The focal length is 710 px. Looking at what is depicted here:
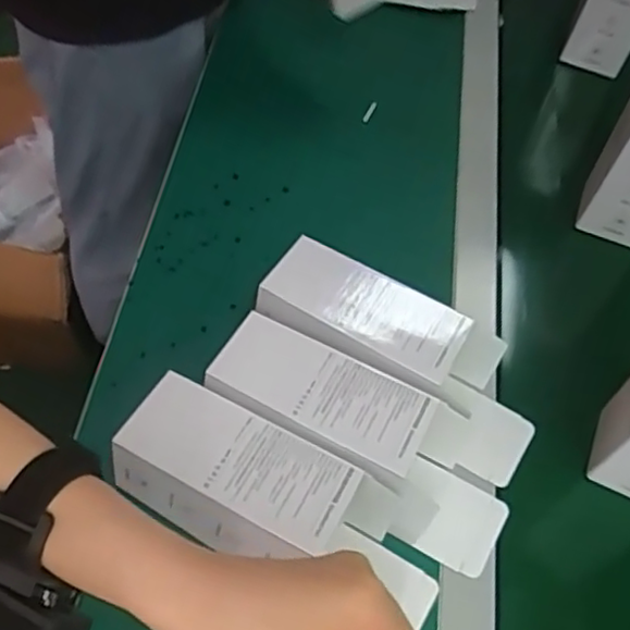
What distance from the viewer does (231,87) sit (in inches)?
35.21

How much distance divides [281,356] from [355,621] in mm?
273

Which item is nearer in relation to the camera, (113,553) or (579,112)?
(113,553)

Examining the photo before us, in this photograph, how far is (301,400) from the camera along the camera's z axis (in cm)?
51.4

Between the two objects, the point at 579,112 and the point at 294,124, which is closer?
the point at 294,124

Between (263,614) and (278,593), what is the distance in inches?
0.39

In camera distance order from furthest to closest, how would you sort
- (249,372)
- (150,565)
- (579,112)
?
(579,112) → (249,372) → (150,565)

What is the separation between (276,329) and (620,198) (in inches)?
15.23

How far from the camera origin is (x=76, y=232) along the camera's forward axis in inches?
41.63

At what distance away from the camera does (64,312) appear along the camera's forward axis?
1.257 m

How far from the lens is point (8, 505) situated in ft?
1.029

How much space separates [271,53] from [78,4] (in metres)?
0.241

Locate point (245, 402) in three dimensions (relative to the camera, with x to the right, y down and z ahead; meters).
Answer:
(-0.051, 0.065, 0.513)

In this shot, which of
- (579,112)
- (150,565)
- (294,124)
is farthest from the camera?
(579,112)

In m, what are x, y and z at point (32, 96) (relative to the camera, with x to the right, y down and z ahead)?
(-0.585, -0.446, 1.492)

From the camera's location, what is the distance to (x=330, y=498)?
0.479 m

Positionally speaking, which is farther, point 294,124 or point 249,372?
point 294,124

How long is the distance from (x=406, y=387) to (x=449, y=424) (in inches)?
3.00

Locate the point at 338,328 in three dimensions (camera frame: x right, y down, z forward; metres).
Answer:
(0.019, 0.012, 0.563)

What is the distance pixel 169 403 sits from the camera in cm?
50.7

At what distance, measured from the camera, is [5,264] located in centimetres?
122.2

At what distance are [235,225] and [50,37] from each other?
1.010 feet

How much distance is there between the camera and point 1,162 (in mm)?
1550
